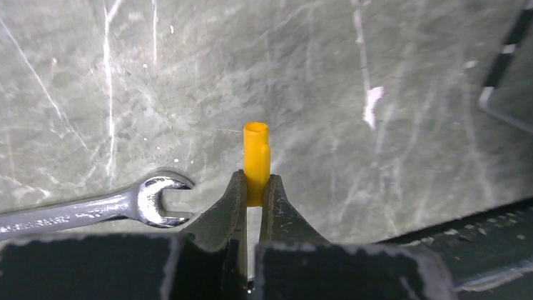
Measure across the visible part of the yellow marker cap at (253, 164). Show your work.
Physical size ≈ 1.2 cm
Opposite edges: (243, 164), (270, 164)
Apparent size = 270 - 243 = 27 px
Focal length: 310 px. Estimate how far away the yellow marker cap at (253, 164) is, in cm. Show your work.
Distance from the camera = focal length · physical size / apparent size = 310 · 1.2 / 27 = 13.8 cm
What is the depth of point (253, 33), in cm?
20.7
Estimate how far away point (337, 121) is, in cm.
23.3
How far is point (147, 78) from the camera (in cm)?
20.6
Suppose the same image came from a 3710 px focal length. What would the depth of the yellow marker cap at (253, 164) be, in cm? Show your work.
Distance from the camera = focal length · physical size / apparent size = 3710 · 1.2 / 27 = 164.9 cm
